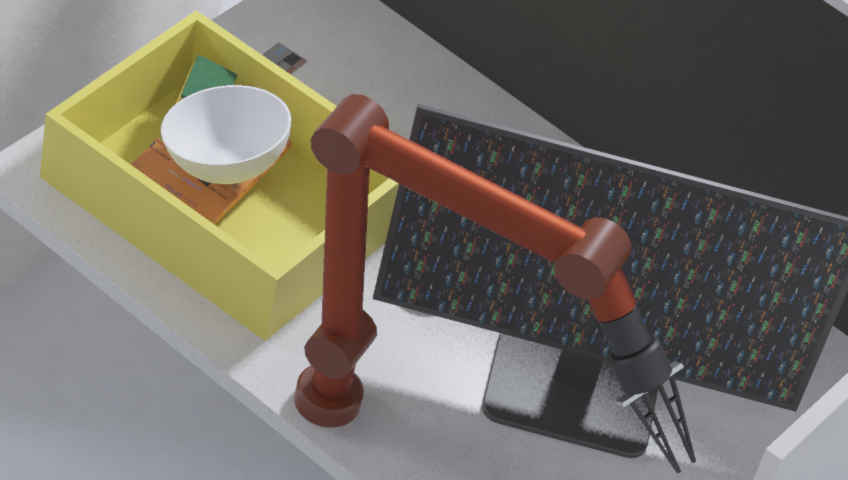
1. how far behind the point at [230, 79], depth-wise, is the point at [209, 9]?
57 cm
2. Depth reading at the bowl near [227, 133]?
365 cm
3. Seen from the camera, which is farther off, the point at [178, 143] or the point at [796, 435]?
the point at [178, 143]
